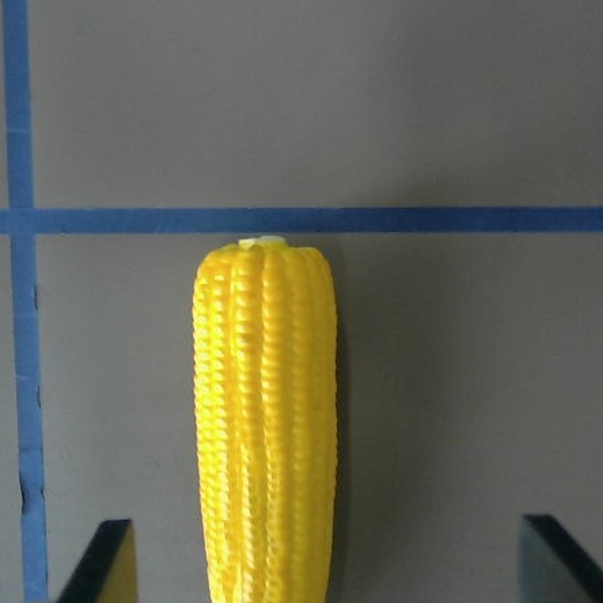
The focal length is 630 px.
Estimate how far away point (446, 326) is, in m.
0.24
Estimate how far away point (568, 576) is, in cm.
12.0
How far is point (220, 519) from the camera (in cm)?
22.0
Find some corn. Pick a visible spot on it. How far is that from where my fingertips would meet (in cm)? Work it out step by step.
Where the fingertips would meet: pixel (321, 532), depth ≈ 16.0 cm
Corn: pixel (264, 300), depth ≈ 20.1 cm
Forward = object depth - fingertip depth = 20.1 - 16.0 = 4.1 cm
Right of the fingertips ≈ -1.5 cm
Down from the fingertips ≈ -5.9 cm
Distance = √(forward² + right² + down²) = √(4.1² + (-1.5)² + (-5.9)²) = 7.3 cm
